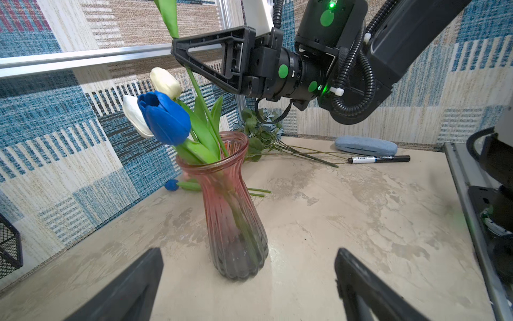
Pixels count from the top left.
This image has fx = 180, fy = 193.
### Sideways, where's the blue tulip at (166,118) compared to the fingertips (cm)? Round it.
That's 6 cm left.

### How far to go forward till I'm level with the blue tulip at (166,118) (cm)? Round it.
Roughly 8 cm ahead of the tips.

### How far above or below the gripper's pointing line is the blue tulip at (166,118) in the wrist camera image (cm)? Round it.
Looks like 5 cm up.

